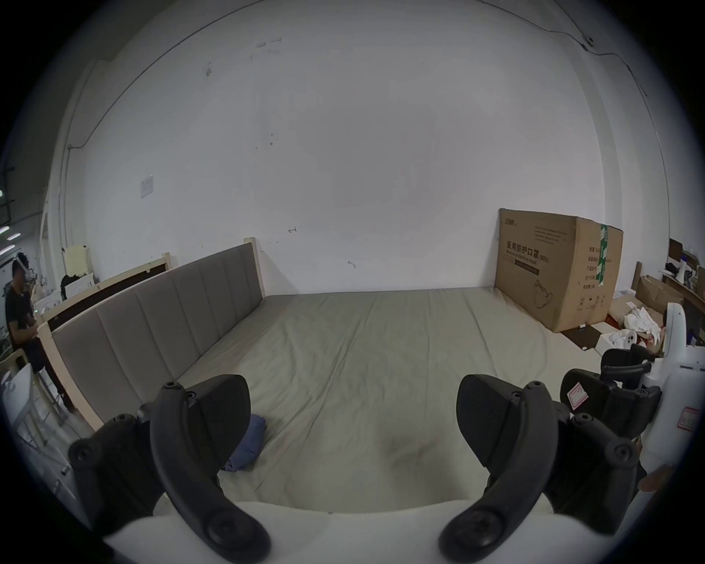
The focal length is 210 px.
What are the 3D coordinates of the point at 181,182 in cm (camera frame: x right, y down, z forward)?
(-126.1, -73.8, 107.5)

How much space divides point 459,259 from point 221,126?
5.811 feet

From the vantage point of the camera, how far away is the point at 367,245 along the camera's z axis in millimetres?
1159

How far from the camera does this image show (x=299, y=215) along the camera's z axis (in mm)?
1129

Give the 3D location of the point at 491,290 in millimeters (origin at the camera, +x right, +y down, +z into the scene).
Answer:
(841, 49, 1086)

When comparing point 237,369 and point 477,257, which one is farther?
point 477,257

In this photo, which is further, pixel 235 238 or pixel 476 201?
pixel 235 238

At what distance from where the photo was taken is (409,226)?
1.108 meters

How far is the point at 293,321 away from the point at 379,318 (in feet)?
1.290

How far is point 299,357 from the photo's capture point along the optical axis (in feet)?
2.206

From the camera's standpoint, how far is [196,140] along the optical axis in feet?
3.198

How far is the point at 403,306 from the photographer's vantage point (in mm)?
995

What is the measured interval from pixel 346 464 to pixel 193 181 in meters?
1.722

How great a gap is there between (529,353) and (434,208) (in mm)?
867

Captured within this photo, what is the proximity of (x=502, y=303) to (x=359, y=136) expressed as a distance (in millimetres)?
1178

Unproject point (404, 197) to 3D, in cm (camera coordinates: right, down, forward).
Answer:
(27.9, -46.7, 105.7)

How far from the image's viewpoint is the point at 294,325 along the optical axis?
0.884 meters

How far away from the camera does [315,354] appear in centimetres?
68.7

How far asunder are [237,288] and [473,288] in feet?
4.383

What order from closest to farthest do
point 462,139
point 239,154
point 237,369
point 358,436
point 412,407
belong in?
point 358,436 → point 412,407 → point 237,369 → point 462,139 → point 239,154

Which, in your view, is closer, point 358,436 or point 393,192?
point 358,436

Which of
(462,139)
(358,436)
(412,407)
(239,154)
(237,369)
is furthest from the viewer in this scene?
(239,154)

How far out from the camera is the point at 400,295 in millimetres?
1129
